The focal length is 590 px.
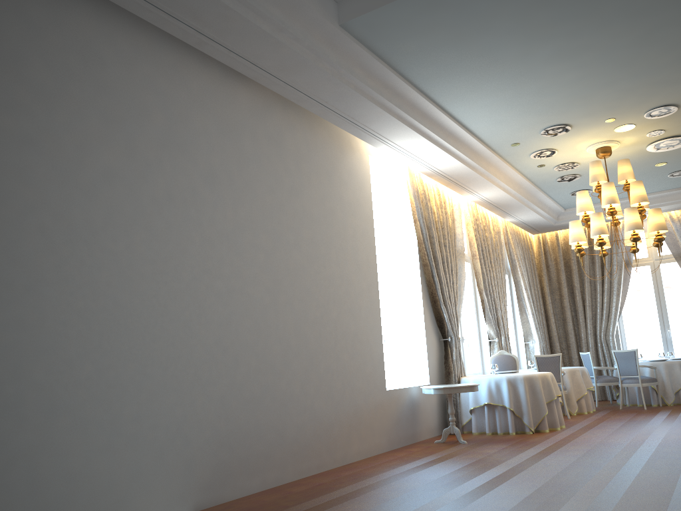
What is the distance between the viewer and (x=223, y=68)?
604 centimetres

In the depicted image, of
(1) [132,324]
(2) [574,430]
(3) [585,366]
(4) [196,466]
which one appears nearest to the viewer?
(1) [132,324]

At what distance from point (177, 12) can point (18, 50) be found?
1286 mm

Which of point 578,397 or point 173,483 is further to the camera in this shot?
point 578,397

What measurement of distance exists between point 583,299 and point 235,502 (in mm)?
11248

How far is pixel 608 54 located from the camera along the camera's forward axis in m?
6.55

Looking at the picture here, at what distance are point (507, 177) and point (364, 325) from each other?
14.9ft

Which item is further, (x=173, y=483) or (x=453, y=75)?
(x=453, y=75)

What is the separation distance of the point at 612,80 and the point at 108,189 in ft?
19.5

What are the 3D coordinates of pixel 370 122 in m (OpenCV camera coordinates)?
(0.38, -1.65, 7.31)

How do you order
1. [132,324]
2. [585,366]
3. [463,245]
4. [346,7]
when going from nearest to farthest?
[132,324] < [346,7] < [463,245] < [585,366]

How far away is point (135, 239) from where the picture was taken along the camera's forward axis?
188 inches

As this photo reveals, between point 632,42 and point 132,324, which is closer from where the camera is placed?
point 132,324

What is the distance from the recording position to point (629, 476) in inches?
204

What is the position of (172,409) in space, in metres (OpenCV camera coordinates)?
(-1.38, 1.26, 4.84)

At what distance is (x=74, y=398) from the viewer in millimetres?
4137

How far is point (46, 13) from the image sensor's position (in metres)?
4.43

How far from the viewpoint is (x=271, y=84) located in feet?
20.4

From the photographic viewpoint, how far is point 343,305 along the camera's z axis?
727 centimetres

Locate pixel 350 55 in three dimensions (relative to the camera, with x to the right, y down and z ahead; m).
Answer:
(0.11, -2.07, 6.10)

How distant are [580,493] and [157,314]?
369cm

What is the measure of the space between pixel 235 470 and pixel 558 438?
4.57 meters

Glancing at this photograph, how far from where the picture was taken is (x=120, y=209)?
15.5 feet
